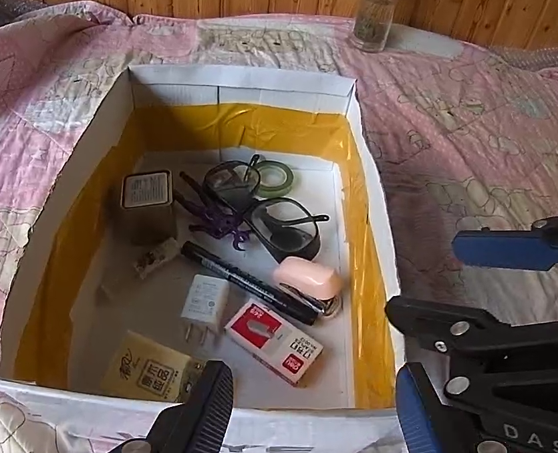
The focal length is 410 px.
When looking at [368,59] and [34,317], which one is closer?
[34,317]

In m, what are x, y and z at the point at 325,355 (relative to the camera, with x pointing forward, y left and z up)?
(0.320, -0.037, -0.104)

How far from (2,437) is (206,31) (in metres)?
0.68

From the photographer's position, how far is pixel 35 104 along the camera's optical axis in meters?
0.53

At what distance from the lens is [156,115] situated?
0.41m

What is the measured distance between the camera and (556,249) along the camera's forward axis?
5.70 inches

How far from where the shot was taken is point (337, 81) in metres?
0.37

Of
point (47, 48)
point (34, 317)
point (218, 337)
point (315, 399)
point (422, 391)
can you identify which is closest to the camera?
point (422, 391)

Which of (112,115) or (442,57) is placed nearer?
(112,115)

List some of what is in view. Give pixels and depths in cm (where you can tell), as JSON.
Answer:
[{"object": "white charger", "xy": [202, 306], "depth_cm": 32.0}, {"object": "pink stapler", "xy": [309, 279], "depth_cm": 32.3}, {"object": "black marker", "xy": [252, 283], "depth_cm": 34.8}, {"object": "white cardboard box", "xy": [246, 81], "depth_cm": 37.6}, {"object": "glass jar", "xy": [376, 2]}]

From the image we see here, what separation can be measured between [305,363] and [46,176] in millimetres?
369

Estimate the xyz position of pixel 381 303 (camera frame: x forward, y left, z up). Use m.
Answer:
(0.242, -0.062, -0.047)

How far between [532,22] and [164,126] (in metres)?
0.78

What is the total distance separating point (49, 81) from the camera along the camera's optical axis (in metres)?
0.57

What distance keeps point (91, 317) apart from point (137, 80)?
22.9cm

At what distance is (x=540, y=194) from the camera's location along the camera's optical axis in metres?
0.48

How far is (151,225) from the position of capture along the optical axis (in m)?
0.36

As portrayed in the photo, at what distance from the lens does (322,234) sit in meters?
0.40
